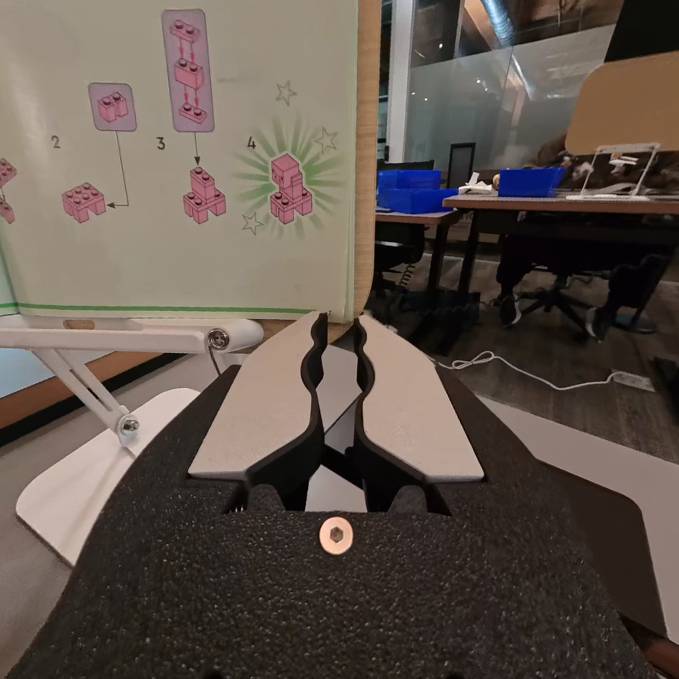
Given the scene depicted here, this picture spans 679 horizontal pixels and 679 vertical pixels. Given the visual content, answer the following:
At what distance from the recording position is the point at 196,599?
0.042 metres

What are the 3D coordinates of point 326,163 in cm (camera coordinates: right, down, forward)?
(-0.6, -7.8, 12.7)

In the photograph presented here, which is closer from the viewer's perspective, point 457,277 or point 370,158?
point 370,158

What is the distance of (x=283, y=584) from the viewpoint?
44mm

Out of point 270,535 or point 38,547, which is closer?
point 270,535

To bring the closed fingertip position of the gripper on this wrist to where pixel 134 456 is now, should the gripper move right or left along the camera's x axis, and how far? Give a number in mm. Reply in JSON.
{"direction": "left", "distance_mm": 199}

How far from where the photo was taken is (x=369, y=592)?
4.3cm

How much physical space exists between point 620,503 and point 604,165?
1.346 metres

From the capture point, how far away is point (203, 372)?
1.296 feet

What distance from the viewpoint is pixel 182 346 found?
0.142 meters

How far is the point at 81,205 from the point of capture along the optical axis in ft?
0.468

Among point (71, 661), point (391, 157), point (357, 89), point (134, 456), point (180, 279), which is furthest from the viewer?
point (391, 157)

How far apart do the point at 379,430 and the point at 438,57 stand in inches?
159.22

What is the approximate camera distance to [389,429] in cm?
7.3

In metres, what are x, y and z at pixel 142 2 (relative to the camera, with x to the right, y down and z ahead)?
(-0.083, -0.142, 0.120)

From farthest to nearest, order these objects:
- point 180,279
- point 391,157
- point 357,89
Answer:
point 391,157 → point 180,279 → point 357,89

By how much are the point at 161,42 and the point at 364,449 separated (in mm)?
184

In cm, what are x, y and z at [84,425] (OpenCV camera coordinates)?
(-28.3, 9.6, 31.6)

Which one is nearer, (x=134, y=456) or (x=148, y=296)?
(x=148, y=296)

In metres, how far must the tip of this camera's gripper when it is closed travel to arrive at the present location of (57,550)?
0.271

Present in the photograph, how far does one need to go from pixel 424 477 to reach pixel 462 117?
3745 mm

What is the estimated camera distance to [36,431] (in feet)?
1.018

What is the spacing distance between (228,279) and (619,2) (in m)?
3.774

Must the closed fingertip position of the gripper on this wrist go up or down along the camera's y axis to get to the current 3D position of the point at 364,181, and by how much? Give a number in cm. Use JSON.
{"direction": "up", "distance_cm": 6.1}

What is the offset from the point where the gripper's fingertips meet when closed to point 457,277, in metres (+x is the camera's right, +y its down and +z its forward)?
(1.188, -0.616, 2.726)

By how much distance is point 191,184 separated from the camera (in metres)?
0.136

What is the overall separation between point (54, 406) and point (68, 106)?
36.0 centimetres
